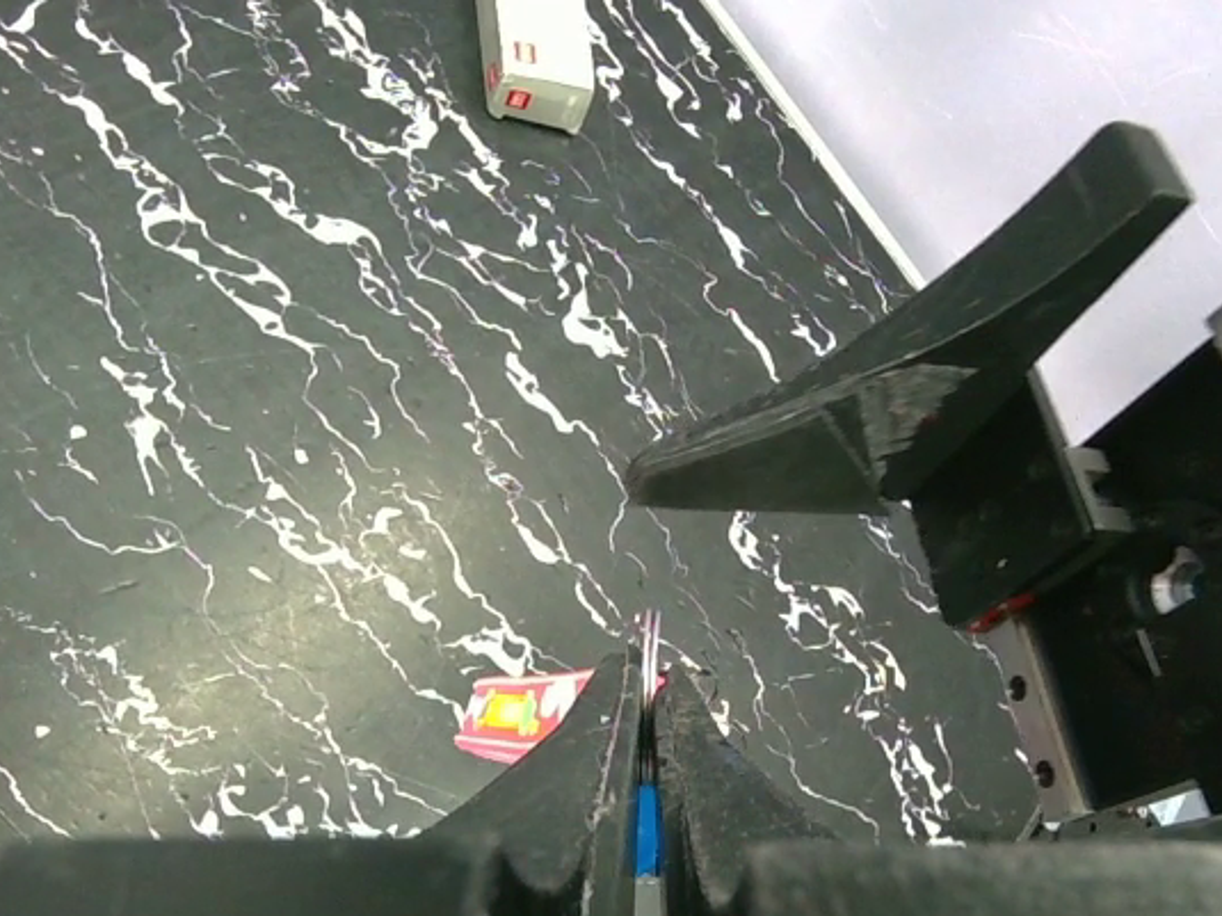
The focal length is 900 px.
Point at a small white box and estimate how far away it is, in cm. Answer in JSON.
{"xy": [542, 58], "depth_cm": 48.7}
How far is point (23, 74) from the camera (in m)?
0.402
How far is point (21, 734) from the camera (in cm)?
35.0
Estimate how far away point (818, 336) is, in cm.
58.2
